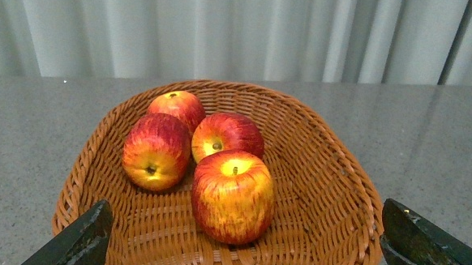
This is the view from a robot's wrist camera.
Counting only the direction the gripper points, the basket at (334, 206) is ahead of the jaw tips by 12 centimetres.
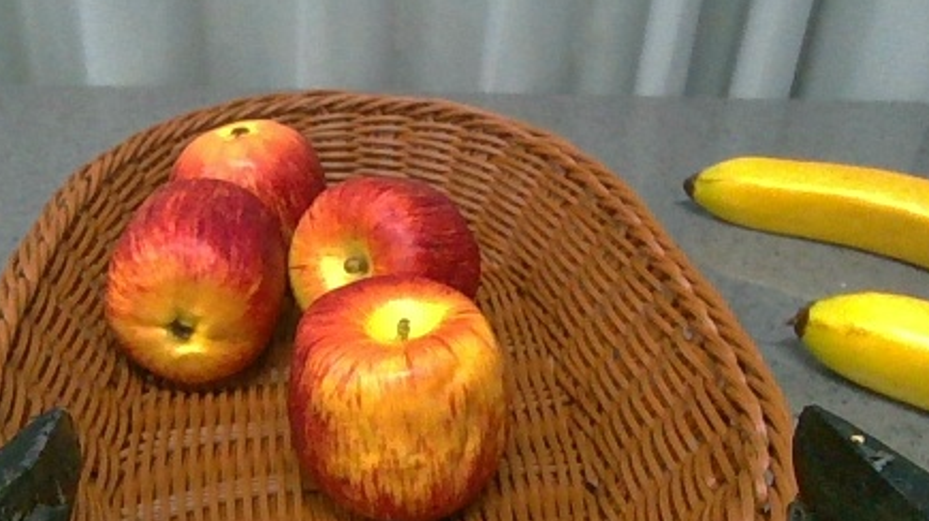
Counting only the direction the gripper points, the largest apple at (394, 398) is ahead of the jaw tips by 11 centimetres.
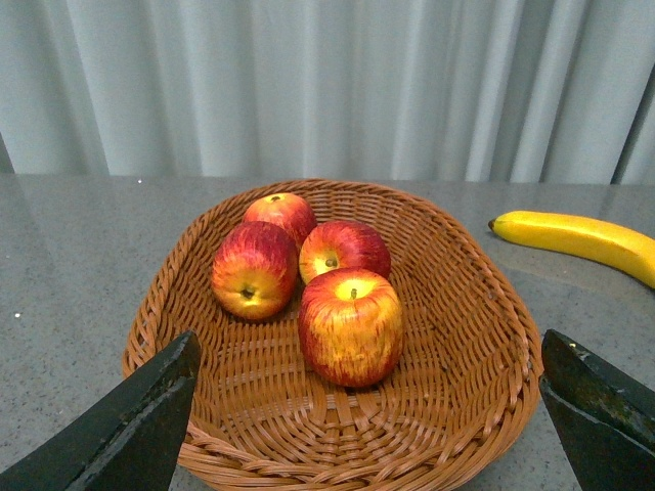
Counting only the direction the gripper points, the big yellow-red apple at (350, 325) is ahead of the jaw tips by 11 centimetres.
